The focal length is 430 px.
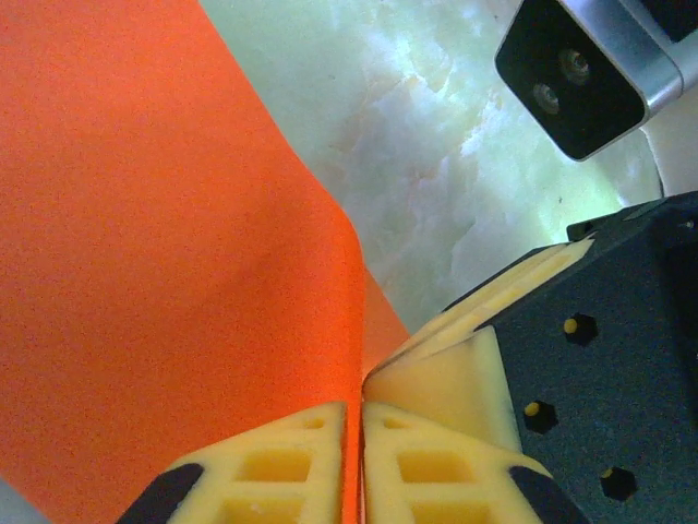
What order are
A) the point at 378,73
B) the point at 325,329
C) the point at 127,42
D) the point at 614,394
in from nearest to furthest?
the point at 614,394 < the point at 127,42 < the point at 325,329 < the point at 378,73

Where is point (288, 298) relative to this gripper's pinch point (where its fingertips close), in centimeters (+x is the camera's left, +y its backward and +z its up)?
(1.8, -2.7, 1.9)

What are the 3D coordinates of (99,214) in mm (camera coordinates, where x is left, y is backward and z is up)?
(57, -98, 11)

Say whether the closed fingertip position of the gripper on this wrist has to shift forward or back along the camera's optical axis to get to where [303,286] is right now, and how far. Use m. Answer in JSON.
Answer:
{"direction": "forward", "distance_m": 0.030}

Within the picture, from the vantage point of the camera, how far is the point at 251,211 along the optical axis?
0.119 metres

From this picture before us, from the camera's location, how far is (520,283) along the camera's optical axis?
9.8 centimetres

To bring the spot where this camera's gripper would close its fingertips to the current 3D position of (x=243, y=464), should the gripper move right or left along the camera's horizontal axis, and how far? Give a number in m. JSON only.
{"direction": "left", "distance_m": 0.017}

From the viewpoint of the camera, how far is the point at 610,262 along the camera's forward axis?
79mm

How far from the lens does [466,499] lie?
0.190ft

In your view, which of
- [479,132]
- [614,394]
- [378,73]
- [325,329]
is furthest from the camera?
[479,132]

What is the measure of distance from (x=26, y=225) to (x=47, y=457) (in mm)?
49

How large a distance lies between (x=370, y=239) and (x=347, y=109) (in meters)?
0.043

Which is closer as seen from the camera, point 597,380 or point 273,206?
point 597,380

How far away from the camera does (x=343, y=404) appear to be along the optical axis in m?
0.088

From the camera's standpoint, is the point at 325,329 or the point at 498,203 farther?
the point at 498,203

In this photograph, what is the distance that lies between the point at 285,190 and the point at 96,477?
0.274ft

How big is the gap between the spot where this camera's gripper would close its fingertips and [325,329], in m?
0.035

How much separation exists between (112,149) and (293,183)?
1.88 inches

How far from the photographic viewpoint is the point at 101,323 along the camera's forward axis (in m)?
0.096

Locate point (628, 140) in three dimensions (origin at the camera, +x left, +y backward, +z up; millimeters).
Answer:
(-174, -263, 75)

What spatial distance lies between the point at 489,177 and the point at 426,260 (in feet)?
0.174

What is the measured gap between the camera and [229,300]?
11.3 cm

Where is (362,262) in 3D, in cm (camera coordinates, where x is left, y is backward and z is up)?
(-0.4, -13.9, 0.0)

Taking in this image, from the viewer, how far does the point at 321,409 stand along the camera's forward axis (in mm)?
84

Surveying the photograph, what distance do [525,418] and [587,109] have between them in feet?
0.262

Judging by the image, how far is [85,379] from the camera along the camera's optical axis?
93mm

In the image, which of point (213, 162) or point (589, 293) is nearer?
point (589, 293)
